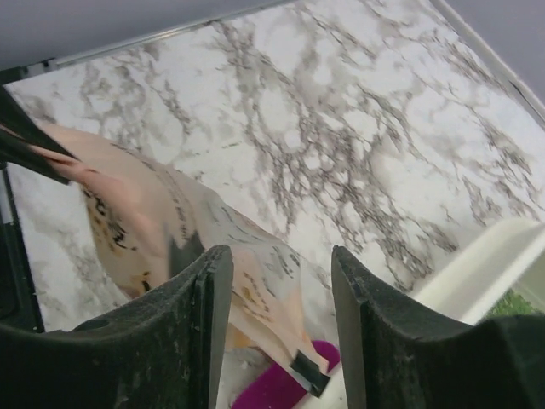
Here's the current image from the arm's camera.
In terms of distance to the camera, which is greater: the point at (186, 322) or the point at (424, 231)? the point at (424, 231)
